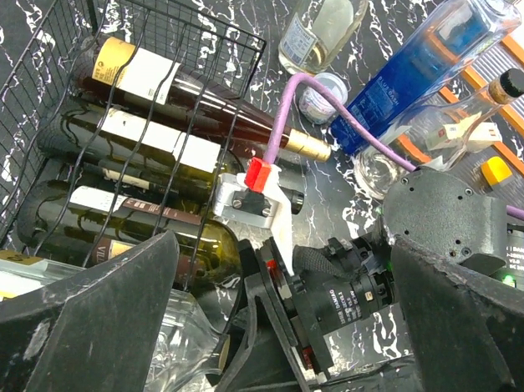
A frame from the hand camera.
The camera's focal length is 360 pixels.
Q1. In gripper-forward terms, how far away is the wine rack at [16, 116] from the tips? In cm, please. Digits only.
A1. 25.6

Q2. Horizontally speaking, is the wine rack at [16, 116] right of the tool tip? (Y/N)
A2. N

